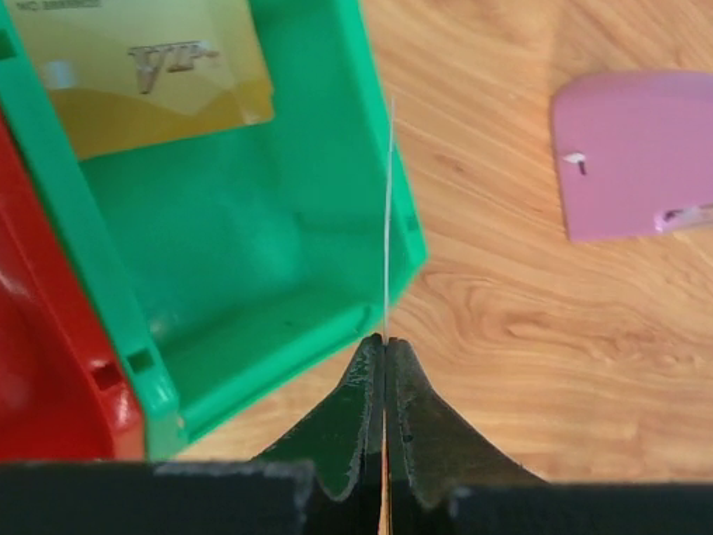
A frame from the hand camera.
<question>The gold card at (143, 56) vs the spot at pixel (438, 195), which is nearer the lens?</question>
<answer>the gold card at (143, 56)</answer>
<question>I want to know how far the spot at pixel (447, 386) is from the camera.</question>
<answer>roughly 14.6 in</answer>
<question>If I'm looking through this camera, how far away is the green tray at (250, 346)?</question>
<answer>roughly 9.9 in</answer>
<question>What is the depth separation between the spot at pixel (425, 436) and the spot at pixel (94, 448), the farther of the two?</question>
<answer>roughly 4.8 in</answer>
<question>How far is the spot at pixel (417, 20) from me, looking through this camera?</question>
<answer>roughly 13.1 in</answer>
